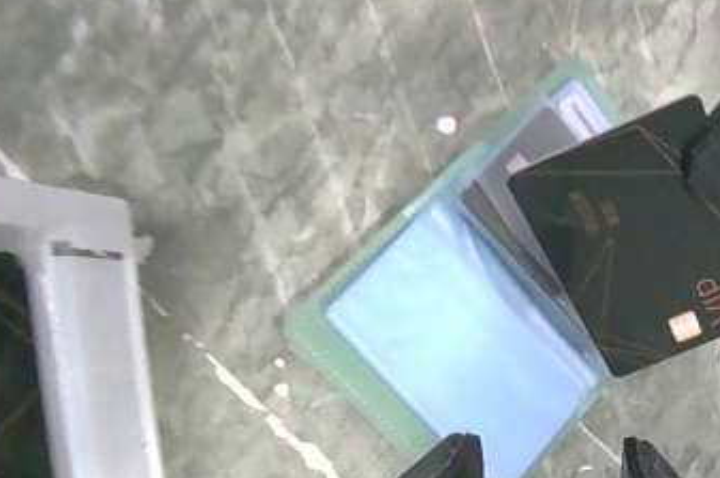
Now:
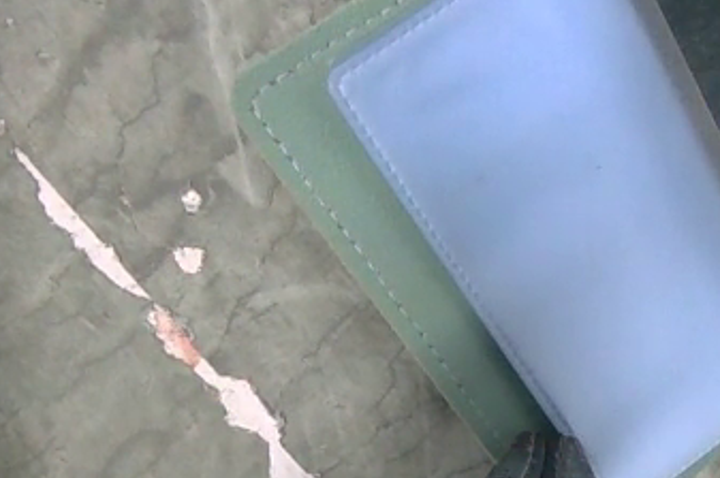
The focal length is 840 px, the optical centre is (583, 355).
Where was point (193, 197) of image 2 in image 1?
[280, 361]
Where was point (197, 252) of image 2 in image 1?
[285, 386]
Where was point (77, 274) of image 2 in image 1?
[235, 404]
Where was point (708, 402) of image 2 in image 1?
[537, 418]
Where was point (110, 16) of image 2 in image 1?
[239, 291]
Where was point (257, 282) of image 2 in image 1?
[312, 395]
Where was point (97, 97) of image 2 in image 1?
[237, 325]
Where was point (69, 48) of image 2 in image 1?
[224, 307]
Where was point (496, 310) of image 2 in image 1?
[424, 389]
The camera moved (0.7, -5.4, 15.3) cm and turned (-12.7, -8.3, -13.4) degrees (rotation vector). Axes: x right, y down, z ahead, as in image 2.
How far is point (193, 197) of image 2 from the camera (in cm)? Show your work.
Same point in image 1: (280, 361)
Lens distortion: small
Without the rotation = (280, 361) rotated by (12.7, 8.3, 13.4) degrees = (432, 120)
Shift in x = 432 - 193 = 239 px
Pixels from centre = 432 - 583 = -151 px
Depth = (focal length * move right - pixels from centre * move ahead) / shift = (840 * 0.7 - (-151) * 15.3) / 239 = (588 - (-2310.3)) / 239 = 2898.3 / 239 = 12.1 cm
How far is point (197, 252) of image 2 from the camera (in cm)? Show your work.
Same point in image 1: (285, 386)
Lens distortion: small
Without the rotation = (285, 386) rotated by (12.7, 8.3, 13.4) degrees = (433, 146)
Shift in x = 433 - 197 = 236 px
Pixels from centre = 433 - 583 = -150 px
Depth = (focal length * move right - pixels from centre * move ahead) / shift = (840 * 0.7 - (-150) * 15.3) / 236 = (588 - (-2295)) / 236 = 2883 / 236 = 12.2 cm
